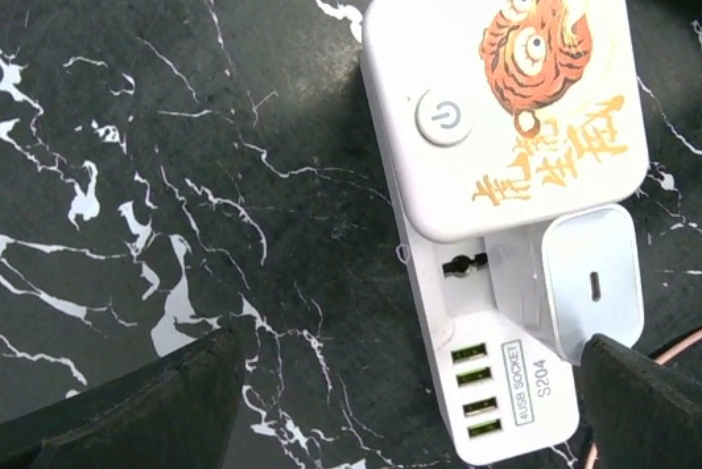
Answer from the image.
Q1. Would you need to subtract from the tiger-printed adapter's x-coordinate to reach the centre's x? Format: JSON
A1. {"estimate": "yes"}

Q2. Which way should a virtual pan shift the view, left or right, so that the tiger-printed adapter drifts toward the centre? Format: JSON
A2. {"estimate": "right"}

